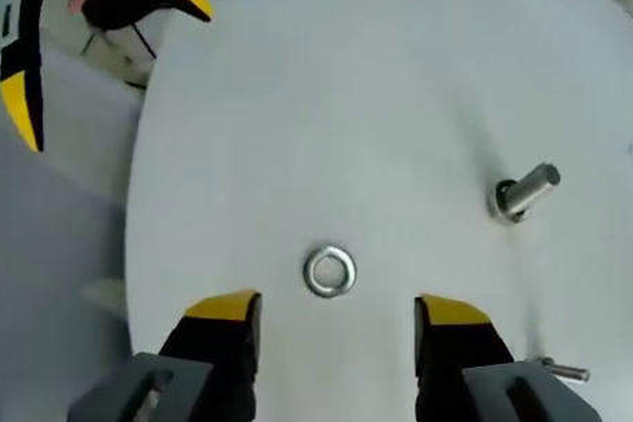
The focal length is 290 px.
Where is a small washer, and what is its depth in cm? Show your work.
Position in the image: (325, 253)
Opposite edges: (305, 284), (352, 260)
Span in pixels = sqrt((352 - 305)**2 + (284 - 260)**2) = 53 px
True span ~ 3.4 cm
Distance = focal length * true span / span in pixels = 290 * 3.4 / 53 = 18.6 cm
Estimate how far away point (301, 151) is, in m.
0.224
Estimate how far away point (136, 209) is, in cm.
20.7
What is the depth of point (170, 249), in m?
0.193
